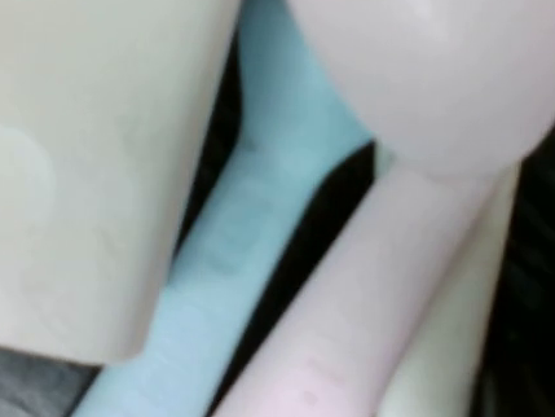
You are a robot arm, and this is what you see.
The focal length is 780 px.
The z-distance from the camera to the point at x=51, y=131 is eighty-four millimetres.
The z-distance from the camera to the point at x=554, y=144 is one hundred twenty-two millimetres.
The z-distance from the camera to the point at x=405, y=180 is one hundred three millimetres.
The z-distance from the camera to the point at x=5, y=381 is one hundred thirty millimetres.
